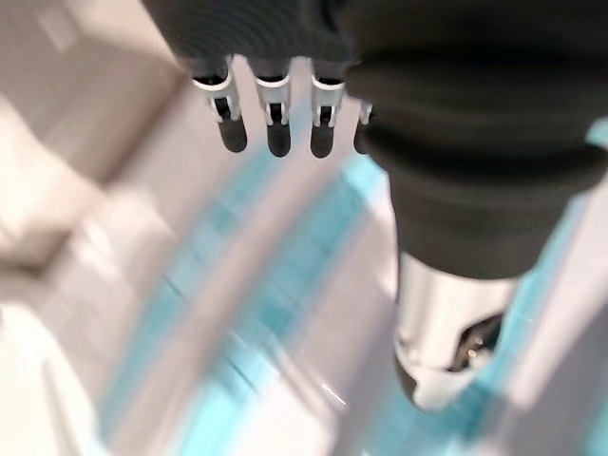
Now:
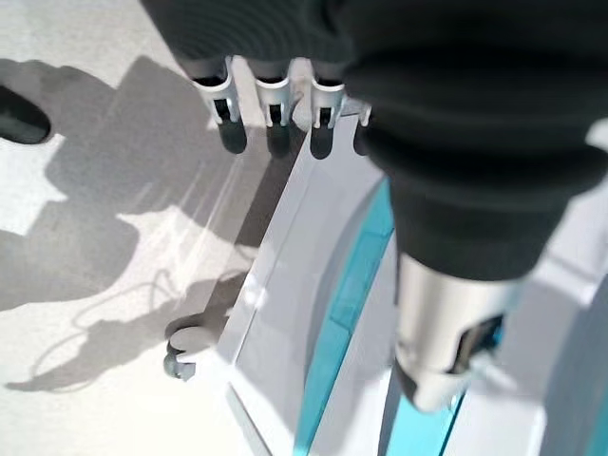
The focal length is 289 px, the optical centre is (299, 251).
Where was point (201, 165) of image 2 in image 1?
[52, 39]
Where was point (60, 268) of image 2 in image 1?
out of view
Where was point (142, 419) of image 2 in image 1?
out of view
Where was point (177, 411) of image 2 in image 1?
out of view
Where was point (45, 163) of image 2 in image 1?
out of view
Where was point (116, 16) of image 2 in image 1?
out of view
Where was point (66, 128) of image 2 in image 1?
out of view
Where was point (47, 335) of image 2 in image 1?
out of view
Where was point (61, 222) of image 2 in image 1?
out of view
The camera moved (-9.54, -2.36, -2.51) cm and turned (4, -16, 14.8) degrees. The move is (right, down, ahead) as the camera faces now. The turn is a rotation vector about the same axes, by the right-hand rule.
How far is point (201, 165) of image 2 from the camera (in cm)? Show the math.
Match in image 1: (52, 39)
Lens distortion: small
With the camera's turn undone = (52, 39) rotated by (-4, 16, -14.8) degrees = (141, 147)
Disparity in x = 141 - 201 = -60 px
Pixels from centre = 141 - 299 = -158 px
Depth = (focal length * move right - pixels from centre * move ahead) / disparity = (289 * (-9.54) - (-158) * (-2.51)) / (-60) = (-2757.06 - 396.58) / (-60) = -3153.64 / (-60) = 52.6 cm
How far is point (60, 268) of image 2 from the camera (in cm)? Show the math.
Match in image 1: out of view, so can't triangulate
Depth ≈ 45.0 cm
